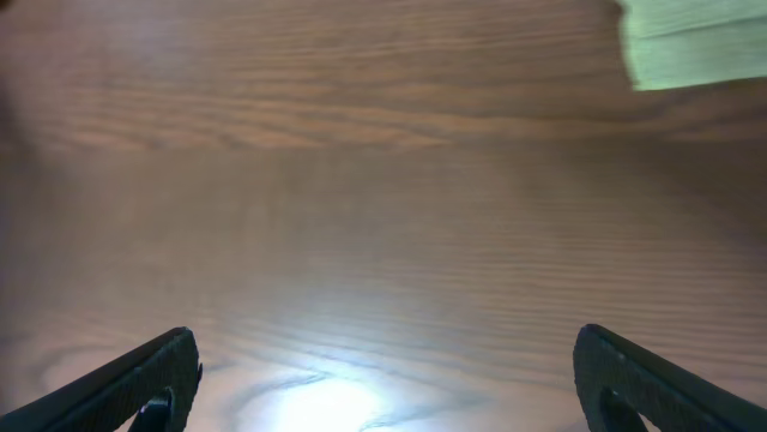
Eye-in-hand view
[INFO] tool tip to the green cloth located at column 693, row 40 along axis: 21.1cm
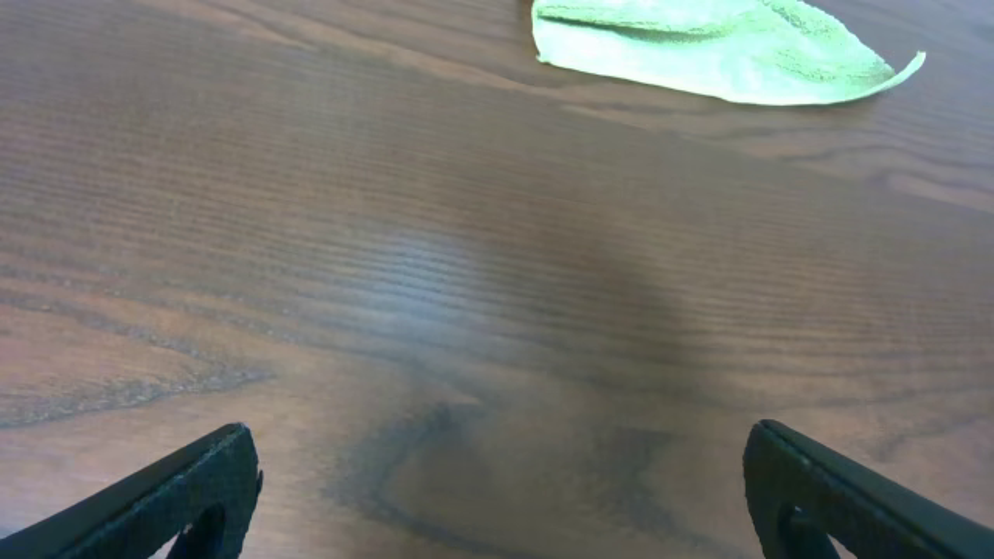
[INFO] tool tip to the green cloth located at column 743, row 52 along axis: 30.2cm
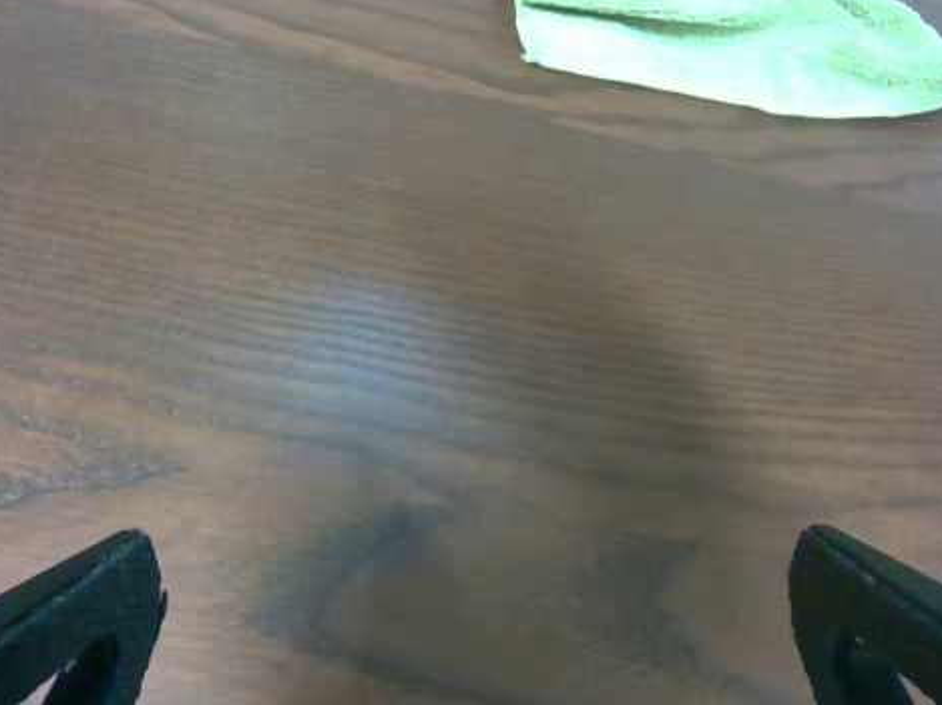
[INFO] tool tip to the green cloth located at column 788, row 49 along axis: 30.2cm
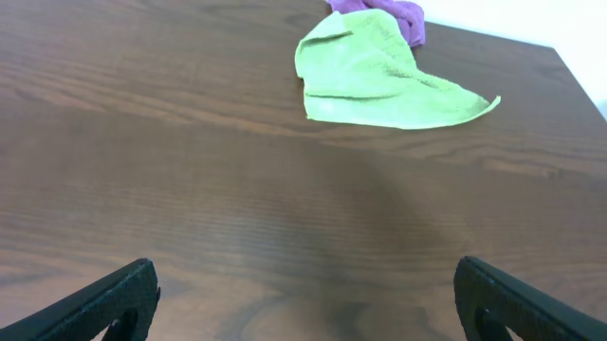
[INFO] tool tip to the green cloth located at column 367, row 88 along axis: 35.3cm
